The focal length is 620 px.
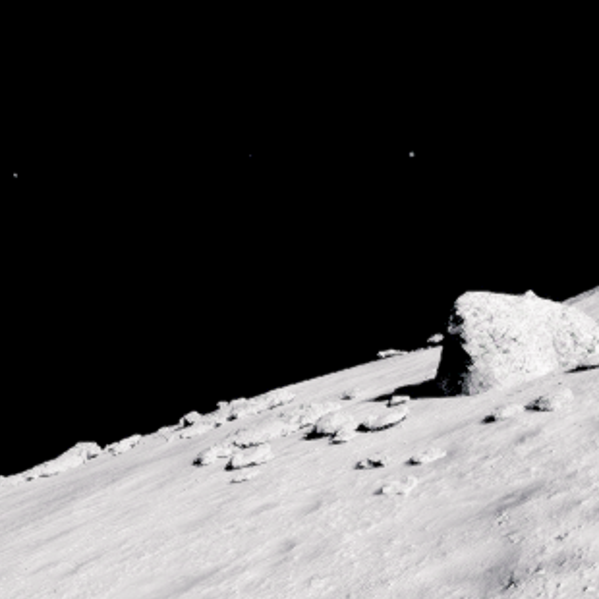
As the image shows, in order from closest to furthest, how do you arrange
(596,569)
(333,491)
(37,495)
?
(596,569) < (333,491) < (37,495)

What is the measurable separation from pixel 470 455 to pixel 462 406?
357cm

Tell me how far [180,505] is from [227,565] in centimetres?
409

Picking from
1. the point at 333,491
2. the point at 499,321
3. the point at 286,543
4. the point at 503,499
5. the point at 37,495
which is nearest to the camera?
the point at 503,499

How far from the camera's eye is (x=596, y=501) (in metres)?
6.44

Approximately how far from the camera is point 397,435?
12.2 metres

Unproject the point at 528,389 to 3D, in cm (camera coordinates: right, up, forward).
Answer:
(443, -179, 1264)

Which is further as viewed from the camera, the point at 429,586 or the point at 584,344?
the point at 584,344

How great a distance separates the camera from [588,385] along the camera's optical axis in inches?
448

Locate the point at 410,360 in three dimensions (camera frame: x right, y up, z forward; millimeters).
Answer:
(4306, -2494, 25293)

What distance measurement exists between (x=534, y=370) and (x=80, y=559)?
969 cm

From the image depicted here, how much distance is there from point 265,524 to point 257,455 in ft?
13.5

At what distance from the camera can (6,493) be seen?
2063 cm

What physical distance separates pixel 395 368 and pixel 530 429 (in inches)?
557

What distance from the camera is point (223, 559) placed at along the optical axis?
838 cm

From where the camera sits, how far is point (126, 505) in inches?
529

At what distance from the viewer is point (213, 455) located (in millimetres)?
15271

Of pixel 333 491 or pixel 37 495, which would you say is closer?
pixel 333 491

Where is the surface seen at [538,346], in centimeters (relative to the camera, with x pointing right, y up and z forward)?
(501, -104, 1373)

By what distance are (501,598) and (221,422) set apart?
54.0 feet

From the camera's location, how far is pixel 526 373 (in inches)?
530

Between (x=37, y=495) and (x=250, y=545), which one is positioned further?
(x=37, y=495)

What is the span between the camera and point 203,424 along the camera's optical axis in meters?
20.9
